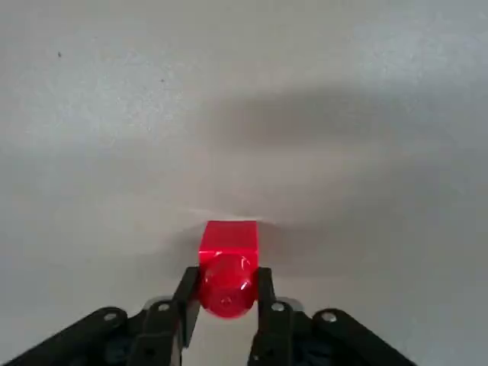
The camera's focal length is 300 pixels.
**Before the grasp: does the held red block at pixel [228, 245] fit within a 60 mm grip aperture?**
yes

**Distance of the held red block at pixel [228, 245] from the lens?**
14.8 cm

